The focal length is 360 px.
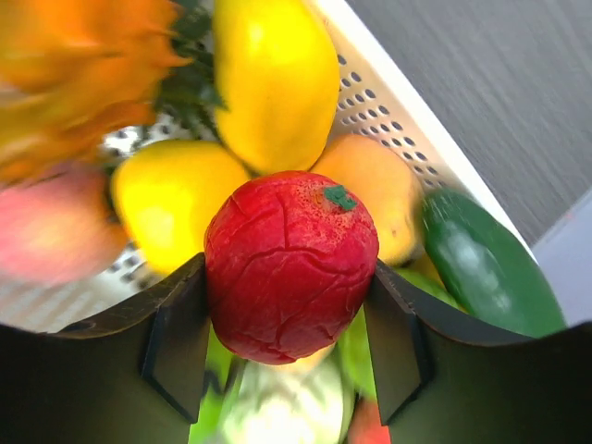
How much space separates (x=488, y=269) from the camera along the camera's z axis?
0.612ft

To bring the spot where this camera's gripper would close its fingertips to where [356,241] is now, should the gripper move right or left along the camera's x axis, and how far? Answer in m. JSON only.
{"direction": "right", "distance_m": 0.022}

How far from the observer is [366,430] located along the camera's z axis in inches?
8.43

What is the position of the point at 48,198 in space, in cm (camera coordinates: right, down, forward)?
(-12.1, -1.1, 17.5)

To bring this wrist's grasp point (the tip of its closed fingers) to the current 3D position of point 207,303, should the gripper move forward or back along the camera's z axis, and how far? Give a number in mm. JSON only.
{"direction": "back", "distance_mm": 22}

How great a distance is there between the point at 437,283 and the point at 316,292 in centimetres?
12.0

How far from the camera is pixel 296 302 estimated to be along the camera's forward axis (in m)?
0.111

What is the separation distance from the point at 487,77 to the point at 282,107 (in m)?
0.198

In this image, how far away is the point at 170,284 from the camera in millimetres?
108

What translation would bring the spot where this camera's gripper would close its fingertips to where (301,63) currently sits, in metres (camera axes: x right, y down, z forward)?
(0.004, -0.085, 0.004)

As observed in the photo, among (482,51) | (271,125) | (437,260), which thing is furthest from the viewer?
(482,51)

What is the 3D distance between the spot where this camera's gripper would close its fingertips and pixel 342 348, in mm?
75

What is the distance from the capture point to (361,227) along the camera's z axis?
0.393 ft

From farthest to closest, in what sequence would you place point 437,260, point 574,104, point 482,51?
point 574,104 → point 482,51 → point 437,260

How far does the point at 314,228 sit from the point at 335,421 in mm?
150

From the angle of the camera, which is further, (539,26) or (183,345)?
(539,26)

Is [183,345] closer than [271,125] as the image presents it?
Yes

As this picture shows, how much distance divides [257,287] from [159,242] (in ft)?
0.310

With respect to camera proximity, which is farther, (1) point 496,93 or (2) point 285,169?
(1) point 496,93

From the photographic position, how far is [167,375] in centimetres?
9.1

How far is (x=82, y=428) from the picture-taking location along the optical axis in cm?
6.1

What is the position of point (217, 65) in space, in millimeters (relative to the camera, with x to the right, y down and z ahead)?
(-35, -70, 160)

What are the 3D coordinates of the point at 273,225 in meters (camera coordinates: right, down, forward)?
(-0.007, 0.001, 0.112)

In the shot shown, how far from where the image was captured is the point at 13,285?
0.669 feet

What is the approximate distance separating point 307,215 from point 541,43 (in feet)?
0.926

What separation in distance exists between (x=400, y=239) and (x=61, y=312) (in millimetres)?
205

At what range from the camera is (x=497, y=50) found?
27.1 centimetres
